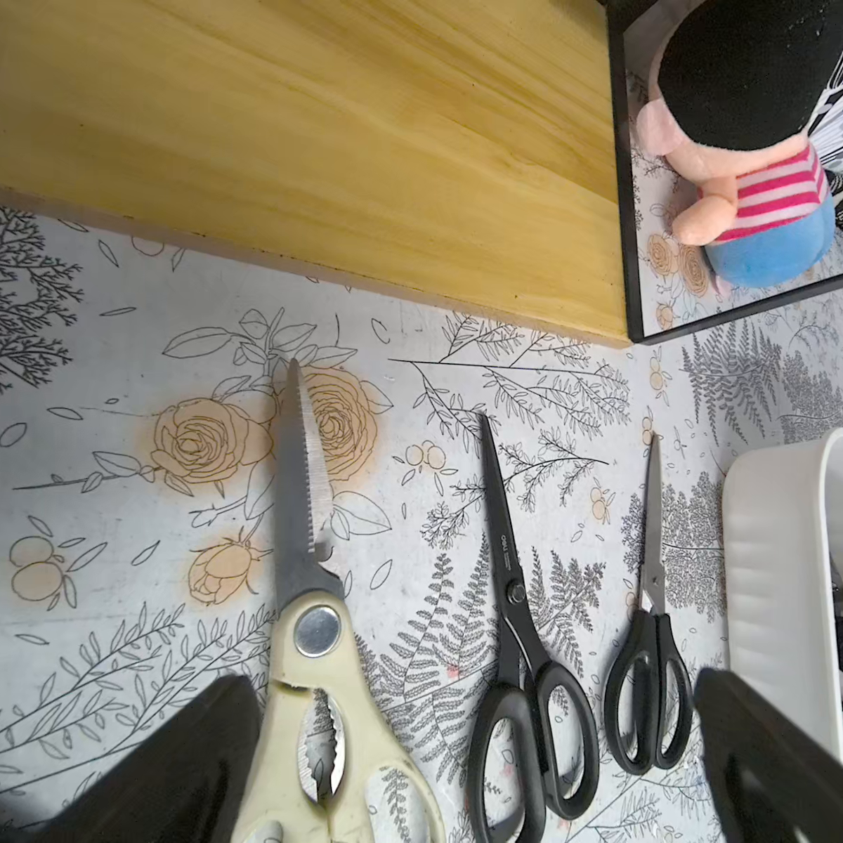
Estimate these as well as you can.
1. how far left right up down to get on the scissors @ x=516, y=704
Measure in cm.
2.2 right, then 10.3 down
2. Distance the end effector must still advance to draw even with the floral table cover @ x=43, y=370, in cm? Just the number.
6.1
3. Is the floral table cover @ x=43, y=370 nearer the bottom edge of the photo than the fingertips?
No.
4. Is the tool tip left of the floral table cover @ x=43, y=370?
No.
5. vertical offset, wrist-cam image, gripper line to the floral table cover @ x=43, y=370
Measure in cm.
4.1 up
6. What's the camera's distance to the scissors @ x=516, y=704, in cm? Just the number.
20.2
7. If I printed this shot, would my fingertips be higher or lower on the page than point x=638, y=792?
Higher.
